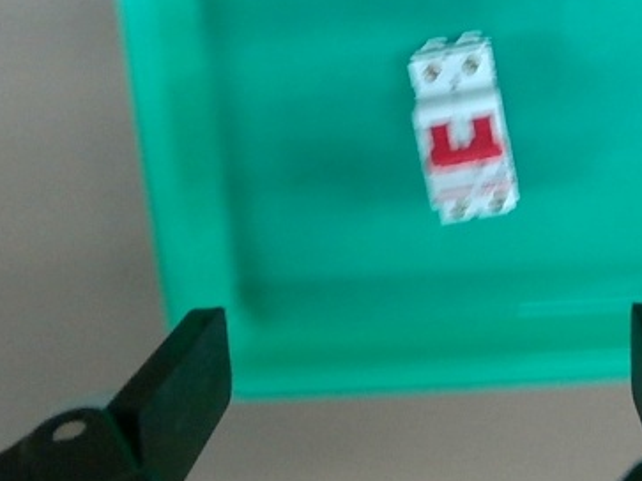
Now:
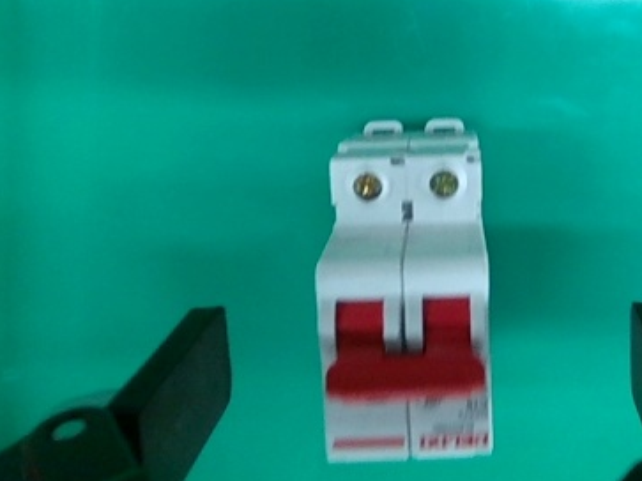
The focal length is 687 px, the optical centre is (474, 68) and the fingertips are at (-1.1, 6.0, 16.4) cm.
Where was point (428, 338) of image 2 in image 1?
[473, 138]
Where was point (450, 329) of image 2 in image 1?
[484, 132]
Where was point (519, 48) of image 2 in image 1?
out of view
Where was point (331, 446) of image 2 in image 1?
[434, 197]
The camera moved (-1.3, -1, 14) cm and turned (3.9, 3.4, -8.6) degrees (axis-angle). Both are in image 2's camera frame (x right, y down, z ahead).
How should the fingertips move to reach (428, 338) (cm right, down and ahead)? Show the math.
In image 1: (473, 138)
Lens distortion: small
Without the rotation = (473, 138) rotated by (-3.9, -3.4, 8.6) degrees = (418, 182)
Parallax in y = 182 - 338 = -156 px
Pixels from centre = 182 - 68 = 114 px
Depth = (focal length × move down - pixels from centre × move ahead) / parallax = (687 × (-1) - 114 × 14) / (-156) = (-687 - 1596) / (-156) = -2283 / (-156) = 14.6 cm
Right of the camera = (x - centre x) × depth / focal length = (428 - 474) × 14.6 / 687 = -1.0 cm
Down from the camera = (y - centre y) × depth / focal length = (338 - 68) × 14.6 / 687 = 5.7 cm
From the fingertips = (right, down, depth) - fingertips = (-1.0, 5.7, 14.6) - (-1.1, 6.0, 16.4) = (0.1, -0.3, -1.8) cm
If I closed now, would that point be between the fingertips? yes
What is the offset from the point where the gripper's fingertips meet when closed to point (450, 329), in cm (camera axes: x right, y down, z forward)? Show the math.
In image 1: (484, 132)
Lens distortion: small
Without the rotation = (484, 132) rotated by (-3.9, -3.4, 8.6) degrees = (430, 177)
Parallax in y = 177 - 329 = -152 px
Pixels from centre = 177 - 68 = 109 px
Depth = (focal length × move down - pixels from centre × move ahead) / parallax = (687 × (-1) - 109 × 14) / (-152) = (-687 - 1526) / (-152) = -2213 / (-152) = 14.6 cm
Right of the camera = (x - centre x) × depth / focal length = (450 - 474) × 14.6 / 687 = -0.5 cm
Down from the camera = (y - centre y) × depth / focal length = (329 - 68) × 14.6 / 687 = 5.5 cm
From the fingertips = (right, down, depth) - fingertips = (-0.5, 5.5, 14.6) - (-1.1, 6.0, 16.4) = (0.6, -0.5, -1.8) cm
If I closed now, would that point be between the fingertips? yes
